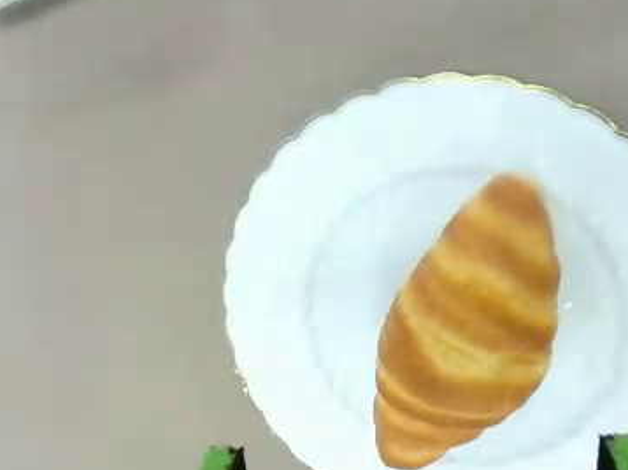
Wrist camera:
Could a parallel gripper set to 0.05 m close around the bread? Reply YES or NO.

NO.

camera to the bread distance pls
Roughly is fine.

0.23 m.

